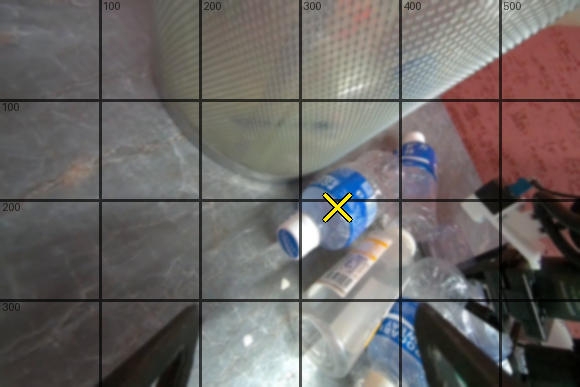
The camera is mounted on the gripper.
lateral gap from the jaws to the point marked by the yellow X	Right: 27 millimetres.
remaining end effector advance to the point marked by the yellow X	93 millimetres.
